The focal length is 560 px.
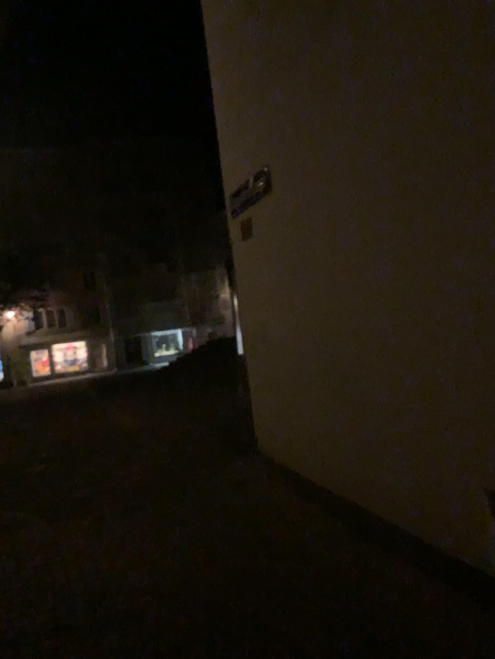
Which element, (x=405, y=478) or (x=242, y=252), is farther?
(x=242, y=252)

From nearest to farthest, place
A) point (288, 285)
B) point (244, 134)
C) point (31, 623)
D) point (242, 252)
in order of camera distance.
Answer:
point (31, 623) → point (288, 285) → point (244, 134) → point (242, 252)

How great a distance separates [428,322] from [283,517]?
1.90m

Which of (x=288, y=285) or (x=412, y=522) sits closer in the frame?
(x=412, y=522)

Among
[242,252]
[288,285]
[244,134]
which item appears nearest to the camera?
[288,285]

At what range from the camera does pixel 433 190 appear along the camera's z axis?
2566mm

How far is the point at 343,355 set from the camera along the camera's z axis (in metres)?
3.51

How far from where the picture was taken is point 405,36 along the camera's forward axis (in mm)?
2621

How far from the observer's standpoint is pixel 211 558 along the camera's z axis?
3.42 meters

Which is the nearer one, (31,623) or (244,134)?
(31,623)

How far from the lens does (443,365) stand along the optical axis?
8.71ft

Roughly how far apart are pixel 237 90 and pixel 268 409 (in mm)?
2702

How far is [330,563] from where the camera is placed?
3143 mm

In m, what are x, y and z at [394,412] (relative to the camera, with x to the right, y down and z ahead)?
(0.82, 0.50, 3.07)

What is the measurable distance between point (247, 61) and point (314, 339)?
2.24 meters

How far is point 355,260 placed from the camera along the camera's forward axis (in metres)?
3.24

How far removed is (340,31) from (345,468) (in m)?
2.64

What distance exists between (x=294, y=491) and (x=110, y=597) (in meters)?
1.67

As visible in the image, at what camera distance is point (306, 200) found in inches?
145

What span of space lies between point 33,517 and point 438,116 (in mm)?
4296

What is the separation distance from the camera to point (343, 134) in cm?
319

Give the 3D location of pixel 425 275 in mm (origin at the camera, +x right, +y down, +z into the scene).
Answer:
(871, -228, 2705)

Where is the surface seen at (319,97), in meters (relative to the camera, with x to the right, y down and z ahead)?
(0.44, -1.36, 3.37)
